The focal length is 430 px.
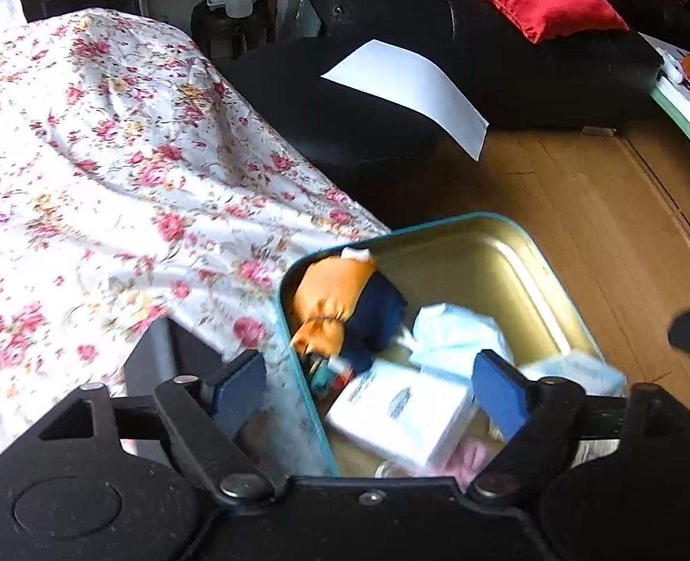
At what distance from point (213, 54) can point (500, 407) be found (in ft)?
3.089

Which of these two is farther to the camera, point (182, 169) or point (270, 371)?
point (182, 169)

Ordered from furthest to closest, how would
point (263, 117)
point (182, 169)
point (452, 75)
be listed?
point (452, 75), point (263, 117), point (182, 169)

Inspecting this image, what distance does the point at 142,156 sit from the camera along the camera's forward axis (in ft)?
1.076

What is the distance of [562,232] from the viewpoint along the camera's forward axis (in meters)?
0.839

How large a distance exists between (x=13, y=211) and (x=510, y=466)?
15.37 inches

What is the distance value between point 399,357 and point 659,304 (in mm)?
809

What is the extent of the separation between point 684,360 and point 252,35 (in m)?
1.161

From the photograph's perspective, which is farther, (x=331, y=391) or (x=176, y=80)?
(x=176, y=80)

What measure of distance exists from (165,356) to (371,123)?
0.432 meters

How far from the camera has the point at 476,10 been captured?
0.708 meters

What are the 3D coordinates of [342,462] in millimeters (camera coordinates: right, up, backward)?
(-2, -104, -232)

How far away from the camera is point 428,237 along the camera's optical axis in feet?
1.031

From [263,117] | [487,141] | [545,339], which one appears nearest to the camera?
[545,339]

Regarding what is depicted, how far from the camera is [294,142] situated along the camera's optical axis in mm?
493

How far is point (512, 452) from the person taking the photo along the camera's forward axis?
0.212 ft

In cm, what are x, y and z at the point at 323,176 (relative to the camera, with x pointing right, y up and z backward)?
(-2.3, 10.9, -44.8)

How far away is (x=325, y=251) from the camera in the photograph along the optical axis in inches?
11.16

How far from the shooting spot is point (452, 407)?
0.210 metres

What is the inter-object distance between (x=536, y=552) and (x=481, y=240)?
0.301 metres

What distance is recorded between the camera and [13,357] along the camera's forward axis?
22.5cm

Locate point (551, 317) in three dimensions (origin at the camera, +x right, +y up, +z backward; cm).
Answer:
(15.3, -2.9, -29.5)

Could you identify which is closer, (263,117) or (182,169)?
(182,169)
